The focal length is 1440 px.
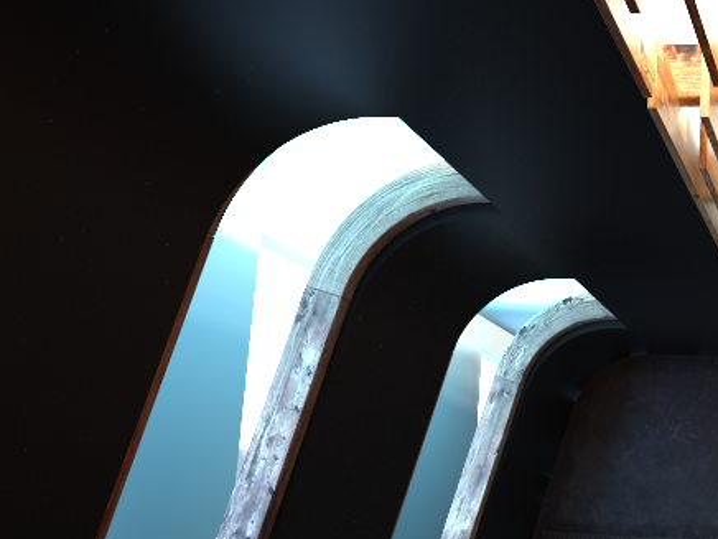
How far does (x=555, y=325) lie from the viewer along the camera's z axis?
9259mm

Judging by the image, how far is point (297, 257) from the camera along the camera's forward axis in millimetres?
9062

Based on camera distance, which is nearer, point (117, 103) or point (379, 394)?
point (117, 103)

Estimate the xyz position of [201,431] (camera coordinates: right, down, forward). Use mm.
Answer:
(-807, 832, 7686)

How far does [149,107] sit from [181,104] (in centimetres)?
13

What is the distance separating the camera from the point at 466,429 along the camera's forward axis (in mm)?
12485

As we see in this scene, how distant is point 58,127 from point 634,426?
7.36m

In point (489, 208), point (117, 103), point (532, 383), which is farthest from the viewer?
point (532, 383)

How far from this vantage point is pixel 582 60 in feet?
13.3

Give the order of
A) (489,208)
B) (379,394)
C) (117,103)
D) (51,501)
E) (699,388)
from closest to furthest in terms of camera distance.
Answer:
(117,103), (51,501), (489,208), (379,394), (699,388)

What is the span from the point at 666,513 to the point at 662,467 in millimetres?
328

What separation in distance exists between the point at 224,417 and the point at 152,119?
384cm

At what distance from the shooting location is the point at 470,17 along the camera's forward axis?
3.79 metres

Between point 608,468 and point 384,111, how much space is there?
254 inches

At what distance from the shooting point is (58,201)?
4119 mm

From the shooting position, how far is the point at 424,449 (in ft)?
37.2

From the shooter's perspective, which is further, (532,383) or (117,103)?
(532,383)

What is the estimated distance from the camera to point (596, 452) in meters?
10.7

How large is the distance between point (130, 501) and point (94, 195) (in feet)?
9.99

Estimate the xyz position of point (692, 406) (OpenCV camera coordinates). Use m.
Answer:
(2.44, 1.00, 10.49)

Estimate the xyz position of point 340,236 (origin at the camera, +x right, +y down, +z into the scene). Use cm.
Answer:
(-8, -15, 627)

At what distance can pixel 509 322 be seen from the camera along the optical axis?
516 inches

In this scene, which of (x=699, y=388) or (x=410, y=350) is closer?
(x=410, y=350)
